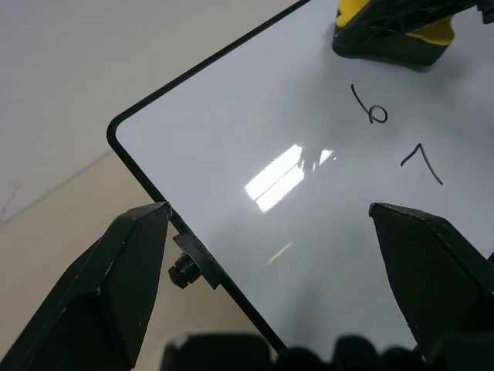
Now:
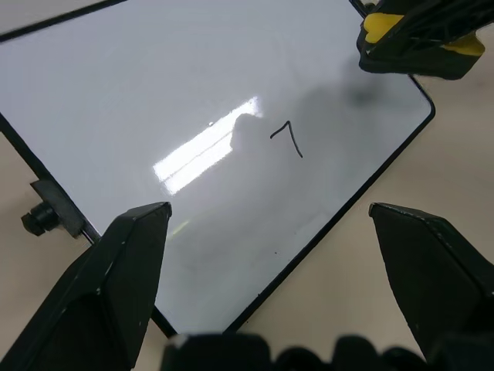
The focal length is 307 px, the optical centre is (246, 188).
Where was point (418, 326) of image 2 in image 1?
on the gripper
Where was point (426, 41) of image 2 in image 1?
moved
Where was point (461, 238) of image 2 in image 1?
on the gripper
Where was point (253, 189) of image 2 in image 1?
hidden
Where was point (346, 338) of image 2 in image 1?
on the gripper
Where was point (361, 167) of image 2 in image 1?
out of view
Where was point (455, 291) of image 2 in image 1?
on the gripper
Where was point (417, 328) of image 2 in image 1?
on the gripper
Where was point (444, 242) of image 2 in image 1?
on the gripper
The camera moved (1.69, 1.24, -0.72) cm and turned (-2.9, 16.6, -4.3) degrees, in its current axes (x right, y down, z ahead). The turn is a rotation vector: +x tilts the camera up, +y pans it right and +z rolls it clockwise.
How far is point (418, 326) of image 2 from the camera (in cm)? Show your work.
In image 1: it moves with the camera, so can't triangulate
Estimated depth ≈ 7.6 cm
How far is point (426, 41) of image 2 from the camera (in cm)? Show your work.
In image 1: it moved, so can't triangulate
Estimated depth ≈ 15.1 cm
